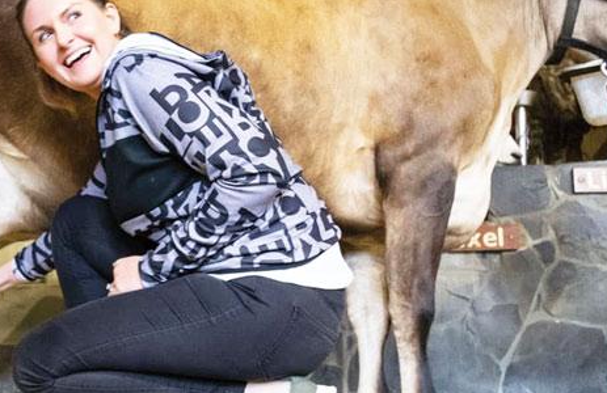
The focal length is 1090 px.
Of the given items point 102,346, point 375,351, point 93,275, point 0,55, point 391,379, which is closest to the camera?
point 102,346

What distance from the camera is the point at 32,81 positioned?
272cm

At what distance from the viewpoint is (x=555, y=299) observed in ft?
14.5

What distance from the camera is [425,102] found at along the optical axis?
3.08m

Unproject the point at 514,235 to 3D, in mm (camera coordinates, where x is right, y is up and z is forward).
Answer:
(853, -156, 4435)

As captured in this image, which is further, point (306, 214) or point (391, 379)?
point (391, 379)

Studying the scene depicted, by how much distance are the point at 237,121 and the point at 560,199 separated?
2.91m

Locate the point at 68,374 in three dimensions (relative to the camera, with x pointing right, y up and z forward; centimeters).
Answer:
(-40, -31, 189)

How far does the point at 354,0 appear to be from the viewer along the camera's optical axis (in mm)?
3148

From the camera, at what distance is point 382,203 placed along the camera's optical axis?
10.1 feet

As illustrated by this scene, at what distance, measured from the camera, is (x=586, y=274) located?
4.45 m

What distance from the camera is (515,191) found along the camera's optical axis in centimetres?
453

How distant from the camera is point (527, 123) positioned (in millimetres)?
5065

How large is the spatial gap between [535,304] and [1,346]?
2.07m

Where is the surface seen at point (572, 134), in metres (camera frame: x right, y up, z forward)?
(1.29, 0.30, 5.25)

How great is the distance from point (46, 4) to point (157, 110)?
15.3 inches

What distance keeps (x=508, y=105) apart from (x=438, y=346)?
1.25 meters

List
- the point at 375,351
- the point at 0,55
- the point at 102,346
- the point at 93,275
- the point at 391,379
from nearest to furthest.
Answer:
the point at 102,346
the point at 93,275
the point at 0,55
the point at 375,351
the point at 391,379

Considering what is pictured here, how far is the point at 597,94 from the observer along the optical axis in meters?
3.31

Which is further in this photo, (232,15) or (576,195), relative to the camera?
(576,195)

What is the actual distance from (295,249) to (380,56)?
4.31 feet

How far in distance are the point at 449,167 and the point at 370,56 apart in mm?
383
